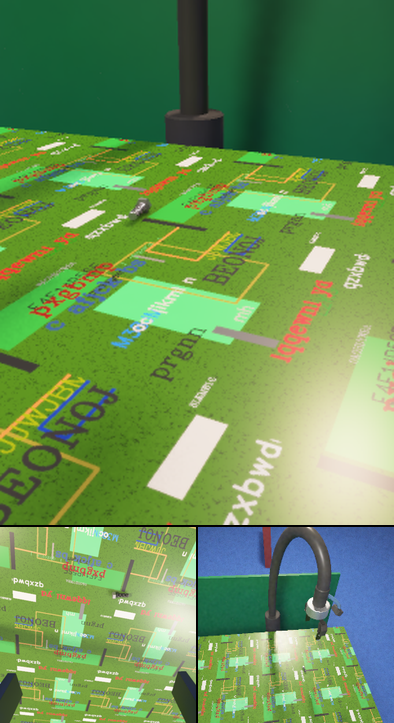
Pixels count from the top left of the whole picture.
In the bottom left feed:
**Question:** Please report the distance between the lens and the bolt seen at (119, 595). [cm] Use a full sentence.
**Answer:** The distance between the lens and the bolt seen at (119, 595) is 32.0cm.

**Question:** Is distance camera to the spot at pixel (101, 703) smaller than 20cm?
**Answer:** Nope

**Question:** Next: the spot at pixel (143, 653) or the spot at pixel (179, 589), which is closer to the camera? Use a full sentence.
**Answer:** Weighing the spot at pixel (143, 653) against the spot at pixel (179, 589) for camera distance, the nearer is the spot at pixel (179, 589).

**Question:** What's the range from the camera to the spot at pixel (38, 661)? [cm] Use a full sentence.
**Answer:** The distance between the camera and the spot at pixel (38, 661) comes out to 41.9cm.

